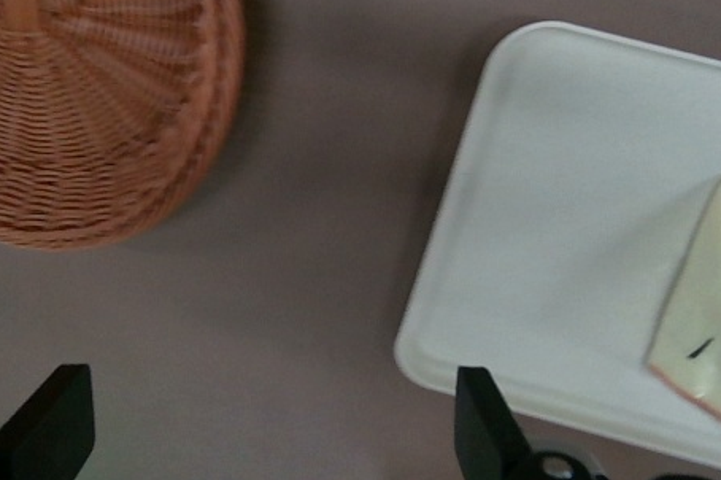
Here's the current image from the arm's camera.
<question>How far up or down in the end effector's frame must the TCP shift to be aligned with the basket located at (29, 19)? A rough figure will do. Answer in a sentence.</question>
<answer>The up/down offset of the basket located at (29, 19) from the tool axis, in the gripper's own frame, is 11 centimetres up.</answer>
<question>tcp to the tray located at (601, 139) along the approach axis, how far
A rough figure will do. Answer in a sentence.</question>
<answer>The forward distance from the fingertips along the approach axis to the tray located at (601, 139) is 21 centimetres.</answer>
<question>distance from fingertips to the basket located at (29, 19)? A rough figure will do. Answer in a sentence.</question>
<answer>The separation between the fingertips and the basket located at (29, 19) measures 31 centimetres.</answer>
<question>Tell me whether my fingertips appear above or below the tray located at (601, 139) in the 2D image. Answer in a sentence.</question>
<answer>In the 2D image, the fingertips are below the tray located at (601, 139).</answer>
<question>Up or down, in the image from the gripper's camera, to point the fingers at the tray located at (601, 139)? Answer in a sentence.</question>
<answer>To point straight at the tray located at (601, 139), the robot's hand shifts in its camera picture up.</answer>
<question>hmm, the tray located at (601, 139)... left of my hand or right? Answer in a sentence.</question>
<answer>With the gripper as reference, the tray located at (601, 139) sits to the right.</answer>
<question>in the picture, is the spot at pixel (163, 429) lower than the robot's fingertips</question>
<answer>Yes.</answer>
